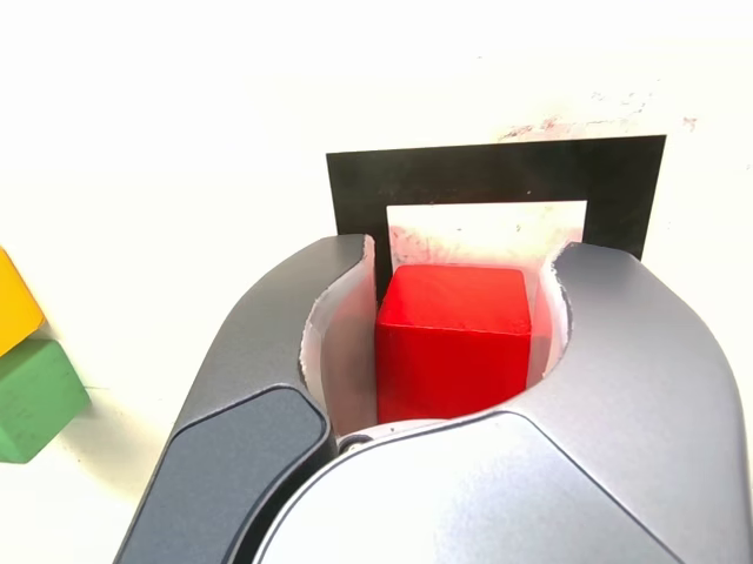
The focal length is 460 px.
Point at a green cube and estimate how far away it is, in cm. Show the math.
Pixel: (42, 394)
Opposite edges: (44, 340), (44, 444)
Size in pixels = 444 - 340 = 104 px
Real size: about 4.8 cm
Depth = focal length * real size / size in pixels = 460 * 4.8 / 104 = 21.2 cm
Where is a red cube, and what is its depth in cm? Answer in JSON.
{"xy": [453, 323], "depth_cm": 11.7}
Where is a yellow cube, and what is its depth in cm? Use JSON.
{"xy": [21, 316], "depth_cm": 19.9}
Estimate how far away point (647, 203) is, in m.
0.134
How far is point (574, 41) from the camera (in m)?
0.118
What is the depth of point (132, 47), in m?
0.141
